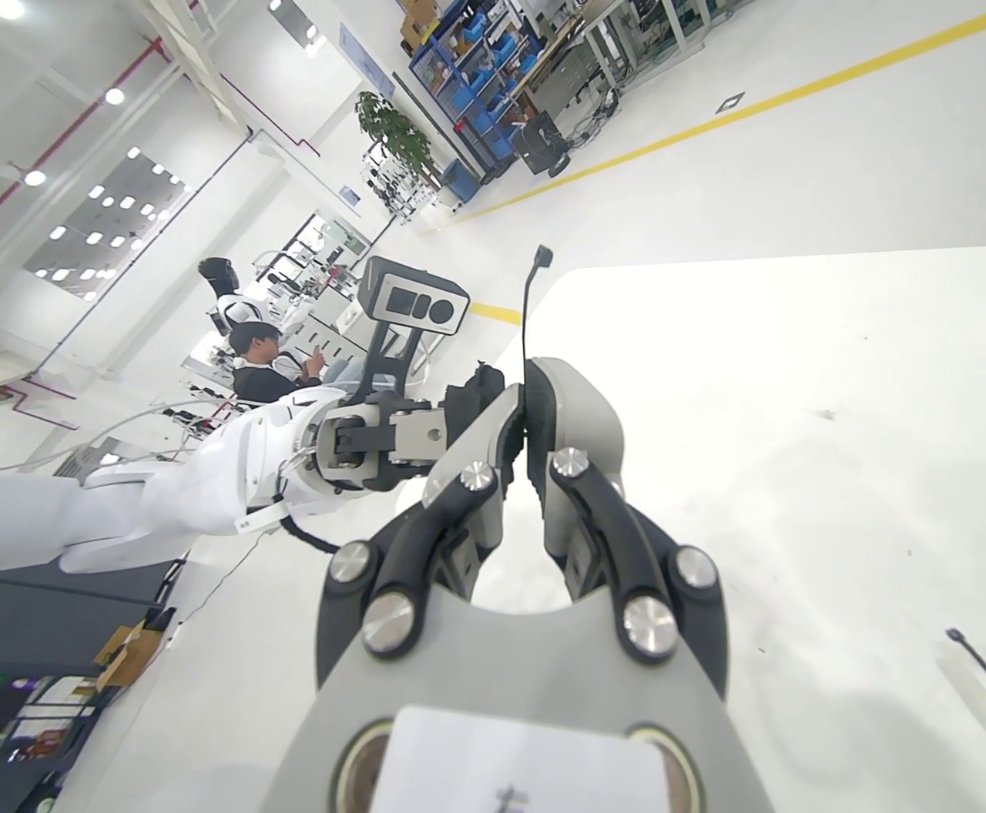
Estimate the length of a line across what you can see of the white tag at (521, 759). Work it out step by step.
Actual size ~ 3.6 cm
Edge pixels: (384, 759), (662, 759)
Size in pixels = 662 - 384 = 278 px
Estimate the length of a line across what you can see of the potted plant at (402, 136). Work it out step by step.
Actual size ~ 47.9 cm
Edge pixels: (389, 152), (413, 124)
Size in pixels = sqrt((413 - 389)**2 + (152 - 124)**2) = 37 px
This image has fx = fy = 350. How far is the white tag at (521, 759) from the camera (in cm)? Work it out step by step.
Depth = focal length * actual size / size in pixels = 350 * 3.6 / 278 = 4.5 cm
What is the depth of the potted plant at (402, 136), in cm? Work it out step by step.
Depth = focal length * actual size / size in pixels = 350 * 47.9 / 37 = 453.1 cm
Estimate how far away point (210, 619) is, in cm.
268.4
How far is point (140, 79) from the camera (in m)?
4.20
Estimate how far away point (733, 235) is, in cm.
140.1
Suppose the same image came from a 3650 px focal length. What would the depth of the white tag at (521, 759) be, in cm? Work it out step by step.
Depth = focal length * actual size / size in pixels = 3650 * 3.6 / 278 = 47.3 cm
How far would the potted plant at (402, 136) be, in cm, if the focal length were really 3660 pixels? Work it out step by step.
Depth = focal length * actual size / size in pixels = 3660 * 47.9 / 37 = 4738.2 cm
